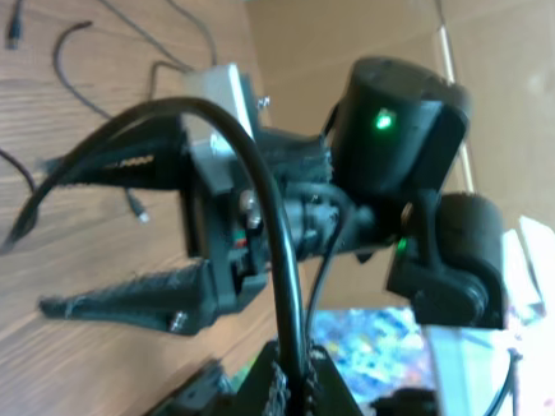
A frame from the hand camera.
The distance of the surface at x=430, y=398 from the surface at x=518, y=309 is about 58.2 cm.
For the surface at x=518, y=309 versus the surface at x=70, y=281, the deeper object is the surface at x=518, y=309.
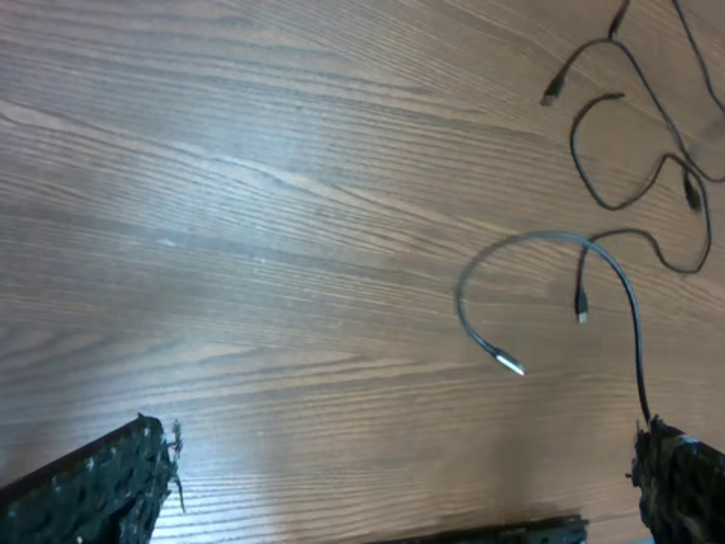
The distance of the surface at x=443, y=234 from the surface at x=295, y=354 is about 20.1 cm.
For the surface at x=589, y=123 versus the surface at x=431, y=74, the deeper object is the surface at x=589, y=123.
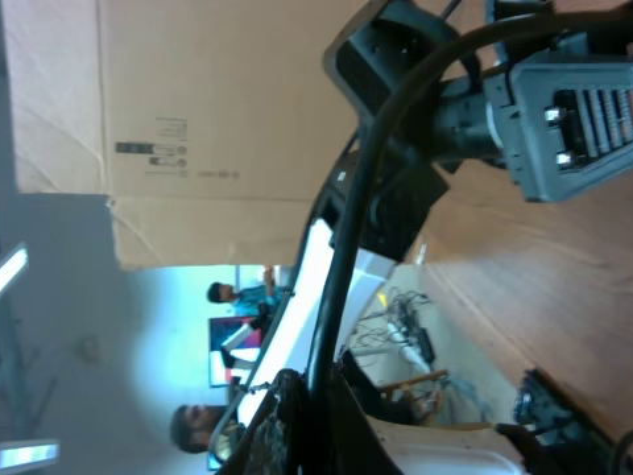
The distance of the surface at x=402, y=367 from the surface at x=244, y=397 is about 281.7 cm.
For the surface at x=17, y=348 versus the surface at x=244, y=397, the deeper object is the surface at x=17, y=348.
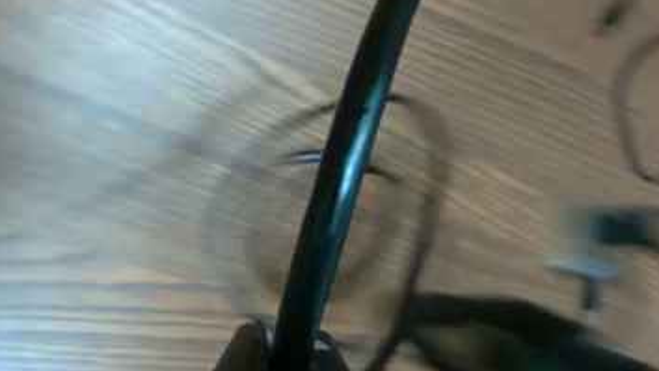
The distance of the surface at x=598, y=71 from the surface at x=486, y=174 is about 15.9 cm.
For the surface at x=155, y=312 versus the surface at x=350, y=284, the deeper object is the surface at x=350, y=284.
